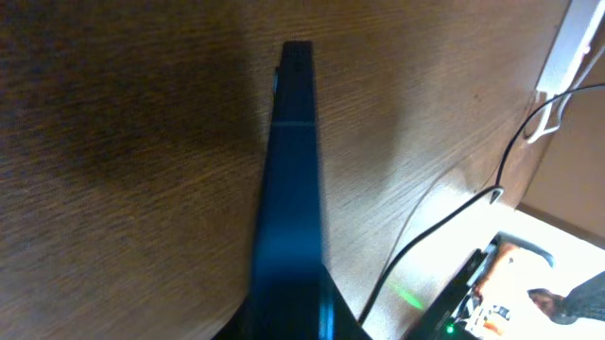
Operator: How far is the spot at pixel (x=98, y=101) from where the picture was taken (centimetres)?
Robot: 7.2
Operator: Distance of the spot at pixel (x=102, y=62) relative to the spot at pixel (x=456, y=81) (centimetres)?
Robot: 20.7
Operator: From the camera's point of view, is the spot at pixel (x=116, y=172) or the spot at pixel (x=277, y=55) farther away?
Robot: spot at pixel (x=277, y=55)
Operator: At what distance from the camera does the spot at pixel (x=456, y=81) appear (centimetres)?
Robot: 20.8
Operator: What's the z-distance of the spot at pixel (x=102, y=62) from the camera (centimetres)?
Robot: 6.9
